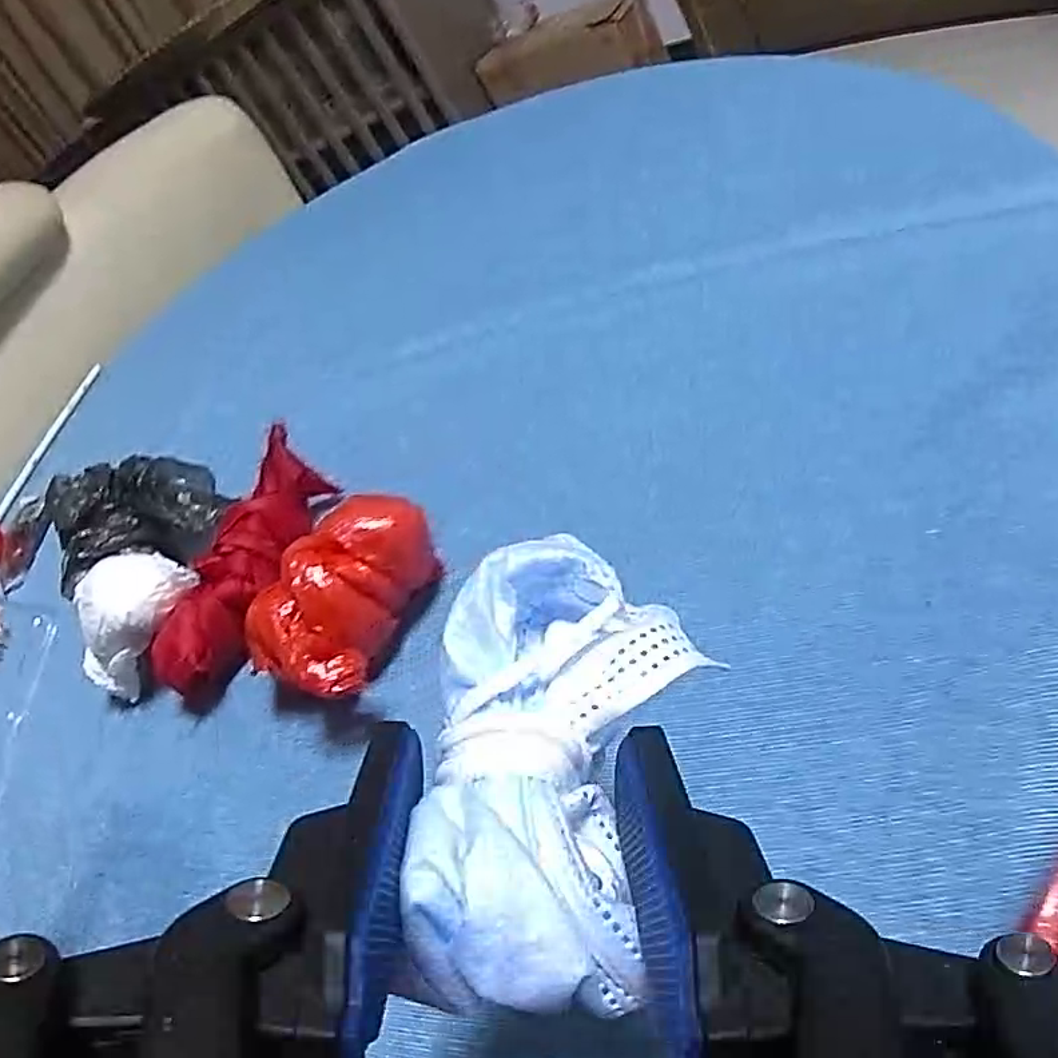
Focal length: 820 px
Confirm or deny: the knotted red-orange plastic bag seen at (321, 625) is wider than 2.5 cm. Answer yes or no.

yes

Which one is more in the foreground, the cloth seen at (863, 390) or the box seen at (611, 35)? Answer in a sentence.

The cloth is nearer the lens.

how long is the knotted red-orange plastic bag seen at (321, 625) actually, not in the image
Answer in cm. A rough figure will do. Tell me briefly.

7 cm, roughly.

